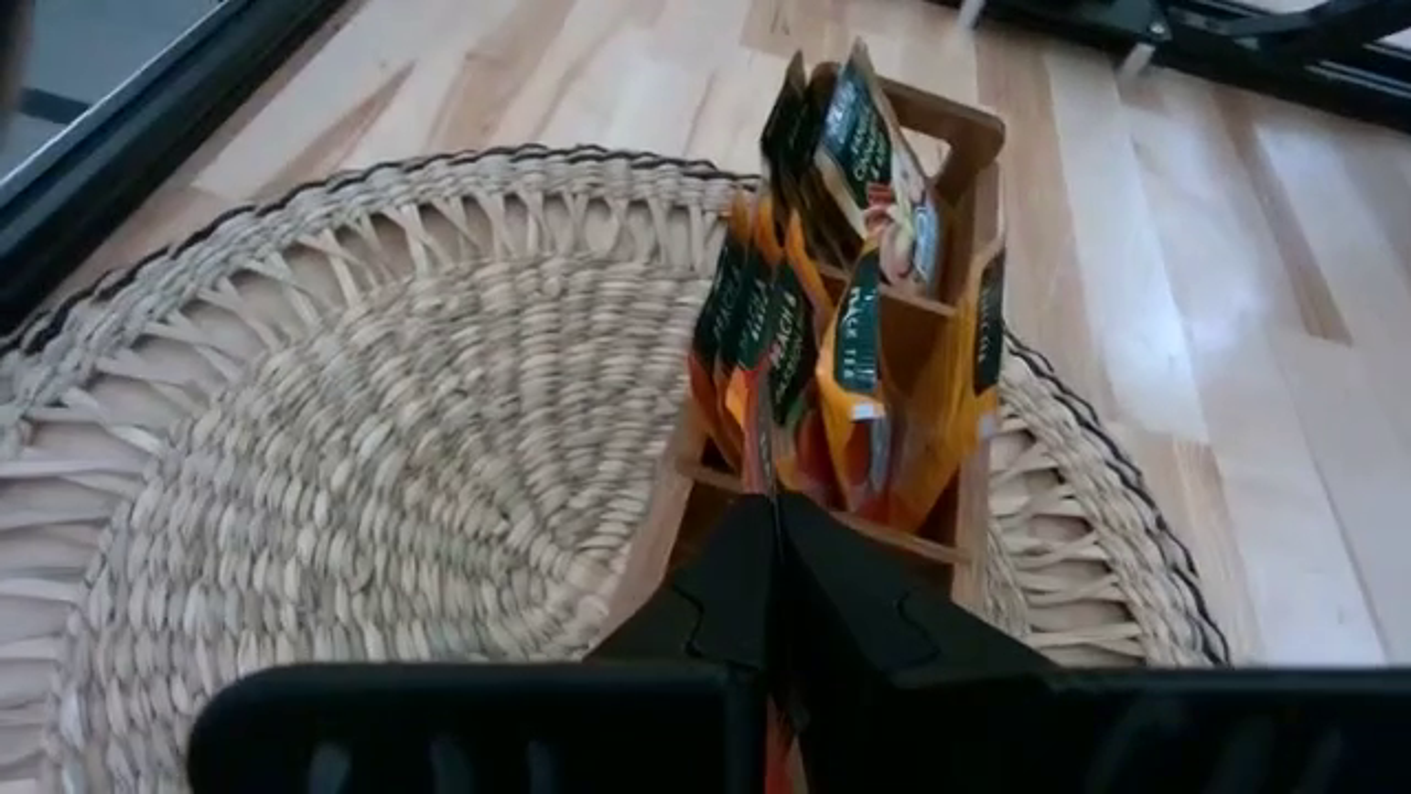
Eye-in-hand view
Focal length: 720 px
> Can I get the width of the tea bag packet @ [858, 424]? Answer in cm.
I'd put it at 1.5 centimetres.
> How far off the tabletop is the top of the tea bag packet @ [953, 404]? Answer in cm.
Its top is 8.6 centimetres up.
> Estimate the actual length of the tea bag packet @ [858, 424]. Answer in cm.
5.5 centimetres.
